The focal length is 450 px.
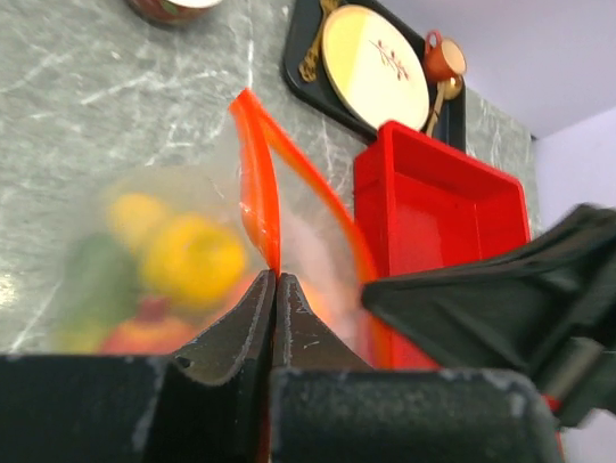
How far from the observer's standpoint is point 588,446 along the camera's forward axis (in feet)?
2.415

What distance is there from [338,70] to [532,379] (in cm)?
50.4

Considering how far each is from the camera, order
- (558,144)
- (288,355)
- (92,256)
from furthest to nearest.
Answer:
(558,144) > (92,256) > (288,355)

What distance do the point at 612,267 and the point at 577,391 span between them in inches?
2.05

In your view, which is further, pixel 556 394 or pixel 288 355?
pixel 556 394

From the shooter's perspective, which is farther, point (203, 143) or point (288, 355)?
point (203, 143)

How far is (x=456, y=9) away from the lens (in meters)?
0.691

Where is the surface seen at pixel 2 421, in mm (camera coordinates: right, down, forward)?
(-21, 13, 30)

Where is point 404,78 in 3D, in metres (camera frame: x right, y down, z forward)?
(0.150, -0.237, 0.691)

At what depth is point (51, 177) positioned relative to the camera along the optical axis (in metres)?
0.368

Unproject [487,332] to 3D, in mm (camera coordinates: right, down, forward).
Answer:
(82, 46, 204)

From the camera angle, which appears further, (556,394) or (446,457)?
(556,394)

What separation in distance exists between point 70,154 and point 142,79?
11.2 cm

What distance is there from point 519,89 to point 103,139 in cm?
74.2

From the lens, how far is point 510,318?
0.201 metres

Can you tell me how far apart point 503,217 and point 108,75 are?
565 millimetres

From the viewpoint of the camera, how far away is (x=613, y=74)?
2.523 feet

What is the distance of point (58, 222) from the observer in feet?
1.187

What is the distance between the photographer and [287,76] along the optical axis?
544mm

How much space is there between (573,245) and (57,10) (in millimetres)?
460

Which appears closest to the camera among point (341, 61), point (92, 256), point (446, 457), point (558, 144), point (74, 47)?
point (446, 457)

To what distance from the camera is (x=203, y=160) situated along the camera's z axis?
45.8 cm

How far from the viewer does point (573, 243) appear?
190mm
